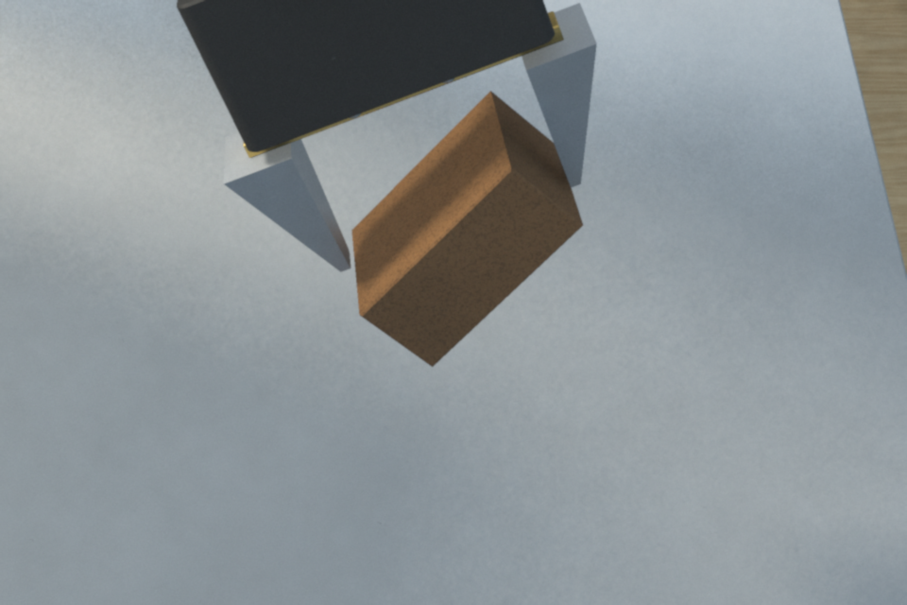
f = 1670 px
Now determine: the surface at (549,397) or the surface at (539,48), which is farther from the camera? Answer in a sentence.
The surface at (549,397) is farther.
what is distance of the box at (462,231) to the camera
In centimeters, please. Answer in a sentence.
The depth is 57.6 centimeters.
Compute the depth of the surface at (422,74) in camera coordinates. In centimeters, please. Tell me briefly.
Looks like 55.8 centimeters.
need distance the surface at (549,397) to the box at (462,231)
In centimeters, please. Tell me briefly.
Roughly 22.6 centimeters.
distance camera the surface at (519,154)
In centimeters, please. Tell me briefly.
58.4 centimeters, roughly.
